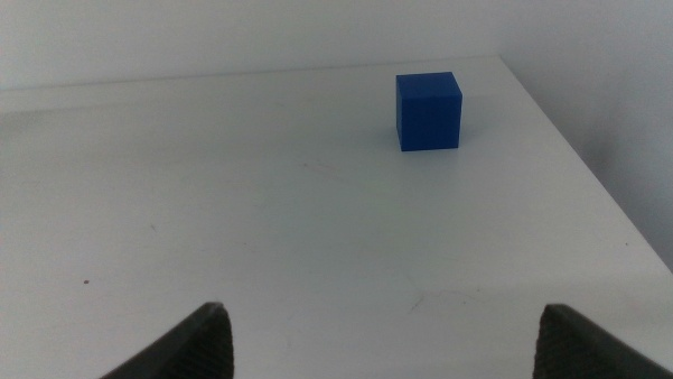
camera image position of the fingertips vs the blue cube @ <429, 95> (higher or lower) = Lower.
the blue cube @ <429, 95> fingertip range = 33.1 cm.
